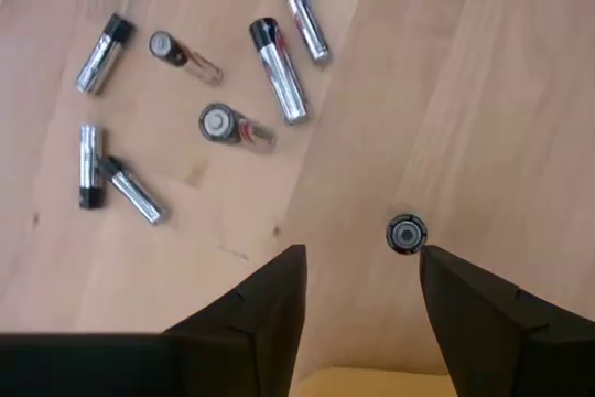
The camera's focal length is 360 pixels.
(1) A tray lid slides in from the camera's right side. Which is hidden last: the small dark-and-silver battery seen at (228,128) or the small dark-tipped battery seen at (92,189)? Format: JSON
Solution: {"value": "the small dark-tipped battery"}
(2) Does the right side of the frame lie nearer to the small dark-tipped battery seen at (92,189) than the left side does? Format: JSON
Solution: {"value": "no"}
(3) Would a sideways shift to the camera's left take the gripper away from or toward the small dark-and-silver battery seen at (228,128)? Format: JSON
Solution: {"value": "toward"}
